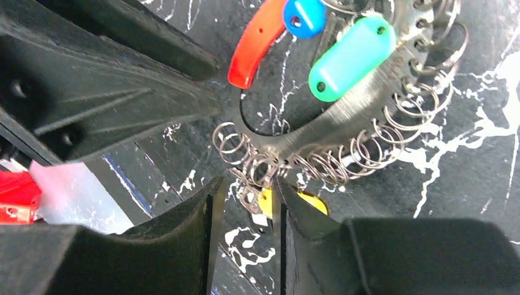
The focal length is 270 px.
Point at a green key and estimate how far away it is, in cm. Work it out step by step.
Position in the image: (365, 46)
Endpoints: (336, 43), (367, 74)
Apparent size = sqrt((367 - 336)^2 + (74 - 43)^2) = 44 px
Actual size ≈ 2.2 cm
Distance from the camera = focal length * actual size / apparent size = 270 * 2.2 / 44 = 13.5 cm
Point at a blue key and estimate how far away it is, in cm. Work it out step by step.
Position in the image: (306, 24)
Endpoints: (283, 19), (325, 19)
Apparent size = 325 - 283 = 42 px
Actual size ≈ 2.2 cm
Distance from the camera = focal length * actual size / apparent size = 270 * 2.2 / 42 = 14.1 cm
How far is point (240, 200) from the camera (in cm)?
22.0
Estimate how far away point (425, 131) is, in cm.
13.1
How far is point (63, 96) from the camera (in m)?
0.109
